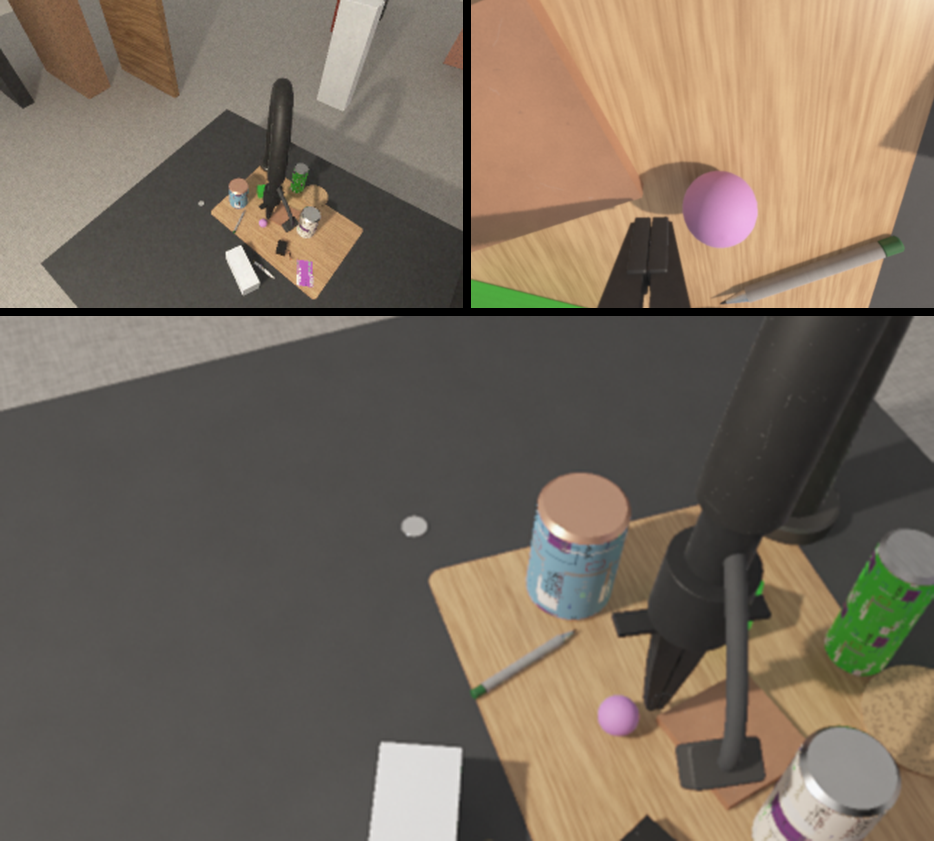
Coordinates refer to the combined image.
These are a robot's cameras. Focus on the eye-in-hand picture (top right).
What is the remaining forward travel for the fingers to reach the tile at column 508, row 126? 1.2cm
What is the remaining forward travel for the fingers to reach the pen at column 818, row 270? 1.9cm
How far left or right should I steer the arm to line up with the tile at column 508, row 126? left 5.0cm
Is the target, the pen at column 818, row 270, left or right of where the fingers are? right
